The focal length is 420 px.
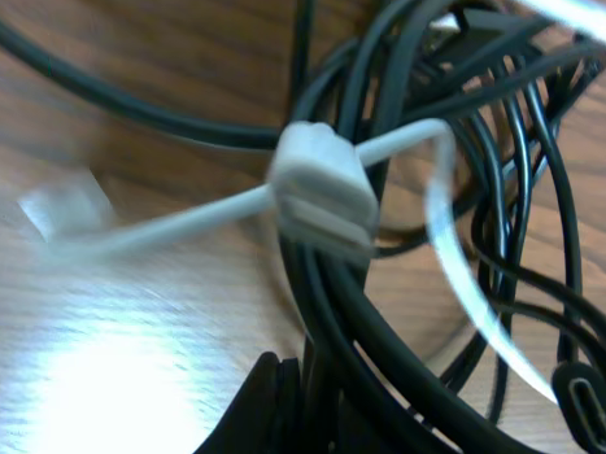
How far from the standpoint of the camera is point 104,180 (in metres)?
0.12

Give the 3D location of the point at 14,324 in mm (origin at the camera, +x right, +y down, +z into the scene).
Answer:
(-85, 29, 122)

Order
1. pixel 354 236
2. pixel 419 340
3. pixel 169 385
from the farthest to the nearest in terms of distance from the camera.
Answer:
pixel 419 340
pixel 169 385
pixel 354 236

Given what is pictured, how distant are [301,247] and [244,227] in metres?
0.05

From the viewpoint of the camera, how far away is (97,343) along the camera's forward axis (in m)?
0.13

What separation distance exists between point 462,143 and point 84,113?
0.423 feet

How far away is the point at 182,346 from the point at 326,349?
73 millimetres

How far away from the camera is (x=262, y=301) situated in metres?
0.15

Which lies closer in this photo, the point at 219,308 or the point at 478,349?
the point at 219,308

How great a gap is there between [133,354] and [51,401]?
1.08 inches

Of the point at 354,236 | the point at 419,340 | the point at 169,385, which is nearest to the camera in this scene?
the point at 354,236

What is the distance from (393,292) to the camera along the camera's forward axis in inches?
6.53

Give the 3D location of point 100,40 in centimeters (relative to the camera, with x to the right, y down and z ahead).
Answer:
(-5.7, -5.2, 11.7)

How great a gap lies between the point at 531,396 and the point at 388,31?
0.596 ft

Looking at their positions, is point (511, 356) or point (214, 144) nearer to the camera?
point (214, 144)

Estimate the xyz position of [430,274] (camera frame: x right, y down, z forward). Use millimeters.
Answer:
(51, 19, 170)

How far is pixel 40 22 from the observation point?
11.2 centimetres

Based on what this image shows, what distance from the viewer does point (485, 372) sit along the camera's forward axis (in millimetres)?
190

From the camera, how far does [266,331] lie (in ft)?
0.49

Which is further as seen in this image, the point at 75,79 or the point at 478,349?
the point at 478,349

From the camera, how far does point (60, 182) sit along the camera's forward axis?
0.12 meters

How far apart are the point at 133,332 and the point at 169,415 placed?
33mm

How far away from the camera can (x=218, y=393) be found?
0.15 metres
